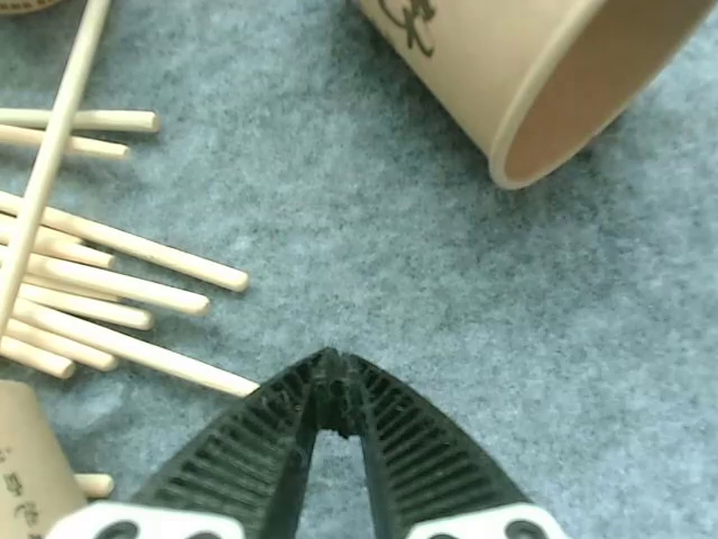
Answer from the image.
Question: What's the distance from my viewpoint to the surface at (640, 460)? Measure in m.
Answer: ~0.127 m

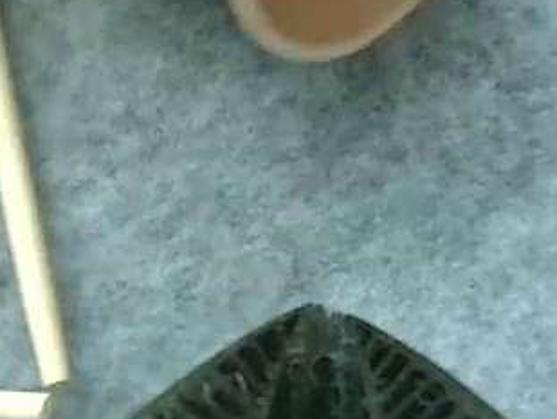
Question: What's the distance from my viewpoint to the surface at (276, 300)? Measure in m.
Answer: ~0.143 m

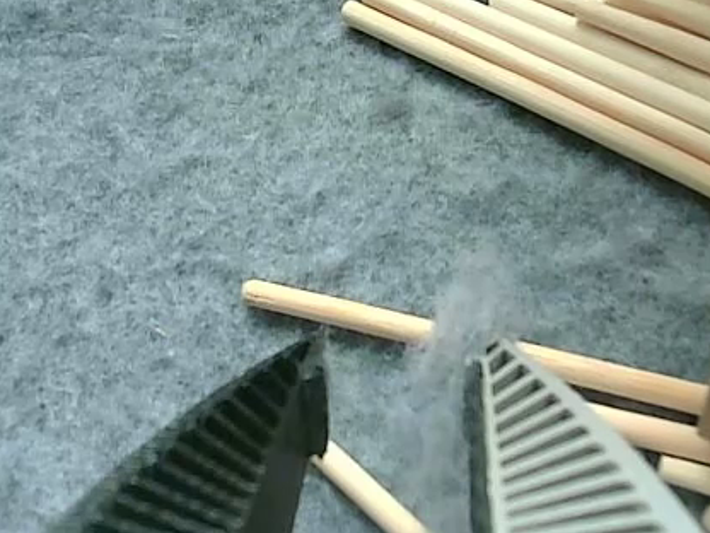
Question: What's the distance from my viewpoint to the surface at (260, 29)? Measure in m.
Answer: ~0.189 m

